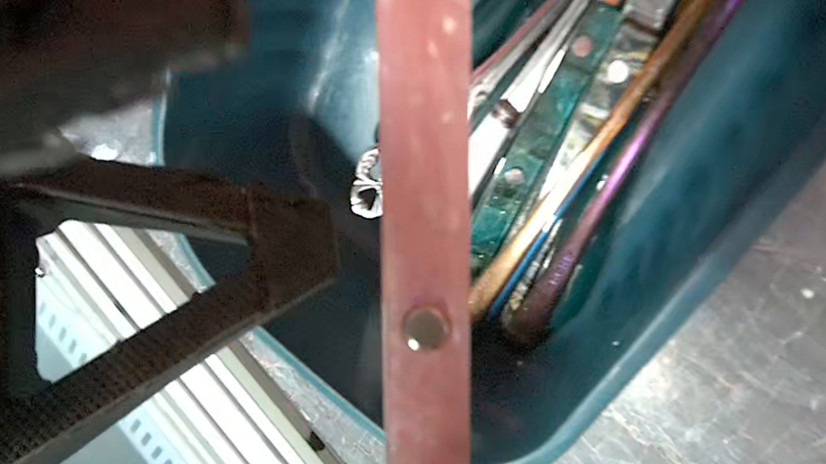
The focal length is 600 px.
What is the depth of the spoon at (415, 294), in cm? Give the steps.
True size ≈ 1.1 cm
Endpoints: (381, 294), (468, 294)
Size in the image = 468 - 381 = 87 px
Distance from the camera = focal length * true size / size in the image = 600 * 1.1 / 87 = 7.6 cm
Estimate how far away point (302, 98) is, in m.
0.243
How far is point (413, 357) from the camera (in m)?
0.078
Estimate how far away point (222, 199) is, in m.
0.117
